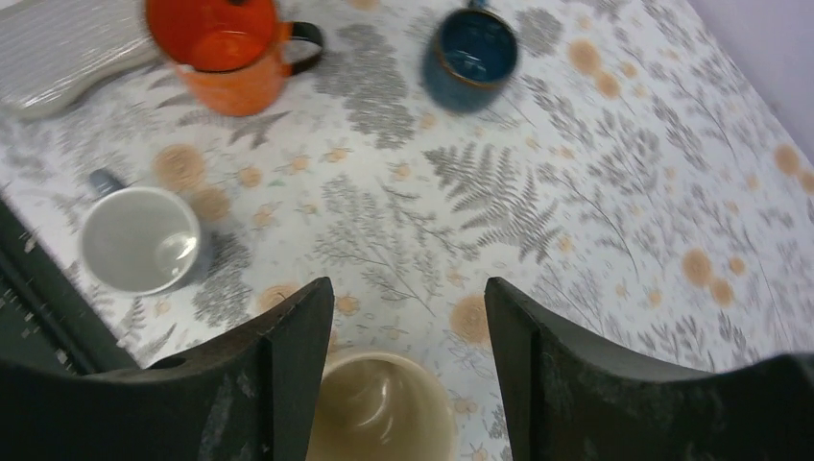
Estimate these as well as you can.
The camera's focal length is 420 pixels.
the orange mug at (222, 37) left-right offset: 16 cm to the left
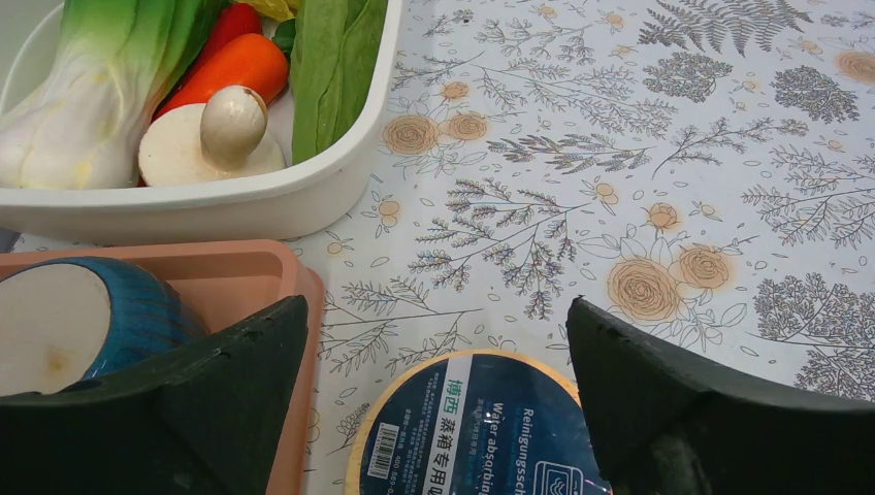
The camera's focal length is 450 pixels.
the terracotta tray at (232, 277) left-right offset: 11 cm to the left
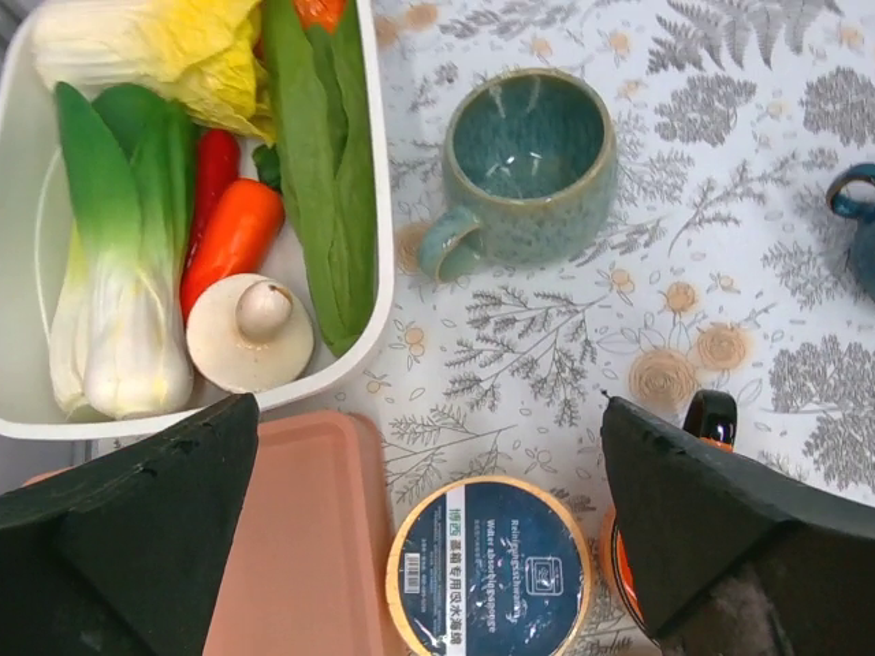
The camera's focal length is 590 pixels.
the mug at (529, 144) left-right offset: 7 cm to the right
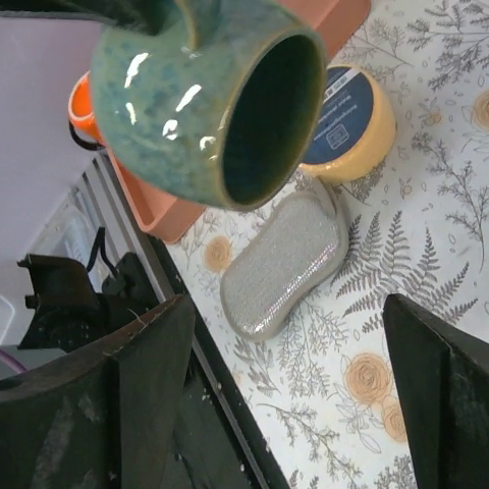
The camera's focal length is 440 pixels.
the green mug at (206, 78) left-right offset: 3 cm to the left
